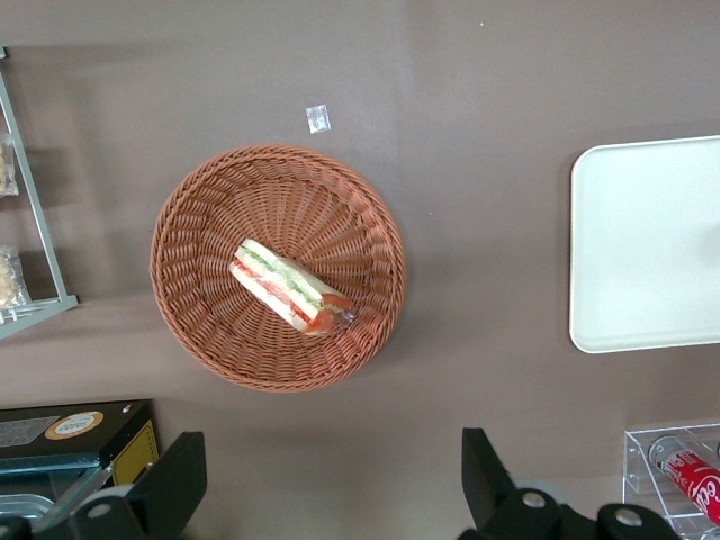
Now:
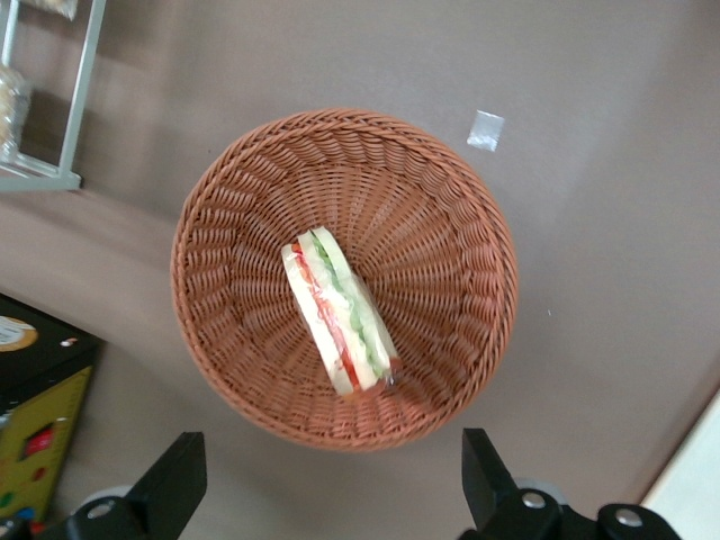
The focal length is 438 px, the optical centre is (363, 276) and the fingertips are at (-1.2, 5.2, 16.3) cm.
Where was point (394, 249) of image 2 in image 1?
[301, 228]
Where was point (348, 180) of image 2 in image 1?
[247, 200]
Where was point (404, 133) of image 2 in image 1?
[259, 151]
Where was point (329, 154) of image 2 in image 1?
[225, 190]
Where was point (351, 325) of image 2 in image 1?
[289, 286]
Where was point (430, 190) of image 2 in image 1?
[303, 177]
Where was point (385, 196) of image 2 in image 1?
[276, 197]
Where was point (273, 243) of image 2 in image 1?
[223, 268]
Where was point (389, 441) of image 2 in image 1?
[367, 354]
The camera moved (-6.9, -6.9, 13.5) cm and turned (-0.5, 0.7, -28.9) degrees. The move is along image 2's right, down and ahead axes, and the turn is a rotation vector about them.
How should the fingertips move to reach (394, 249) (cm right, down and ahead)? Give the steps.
Same point in image 1: (301, 228)
Lens distortion: small
Without the rotation = (301, 228) rotated by (0.5, -0.7, 28.9) degrees = (328, 199)
Disparity in x = 328 - 394 = -66 px
Pixels from centre = 328 - 363 = -35 px
Depth = (focal length · move right - pixels from centre · move ahead) / disparity = (438 · (-6.9) - (-35) · 13.5) / (-66) = (-3022.2 - (-472.5)) / (-66) = -2549.7 / (-66) = 38.6 cm
Right of the camera = (x - centre x) · depth / focal length = (394 - 363) · 38.6 / 438 = 2.7 cm
Down from the camera = (y - centre y) · depth / focal length = (249 - 276) · 38.6 / 438 = -2.4 cm
Offset = (right, down, depth) - fingertips = (2.7, -2.4, 38.6) - (-1.2, 5.2, 16.3) = (3.9, -7.6, 22.3) cm
Is that point where the fingertips would close? no
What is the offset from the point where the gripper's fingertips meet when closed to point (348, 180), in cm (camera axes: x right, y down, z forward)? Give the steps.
Same point in image 1: (247, 200)
Lens distortion: small
Without the rotation = (247, 200) rotated by (0.5, -0.7, 28.9) degrees = (294, 148)
Disparity in x = 294 - 348 = -54 px
Pixels from centre = 294 - 363 = -69 px
Depth = (focal length · move right - pixels from centre · move ahead) / disparity = (438 · (-6.9) - (-69) · 13.5) / (-54) = (-3022.2 - (-931.5)) / (-54) = -2090.7 / (-54) = 38.7 cm
Right of the camera = (x - centre x) · depth / focal length = (348 - 363) · 38.7 / 438 = -1.3 cm
Down from the camera = (y - centre y) · depth / focal length = (180 - 276) · 38.7 / 438 = -8.5 cm
Offset = (right, down, depth) - fingertips = (-1.3, -8.5, 38.7) - (-1.2, 5.2, 16.3) = (-0.1, -13.7, 22.4) cm
Is that point where the fingertips would close? no
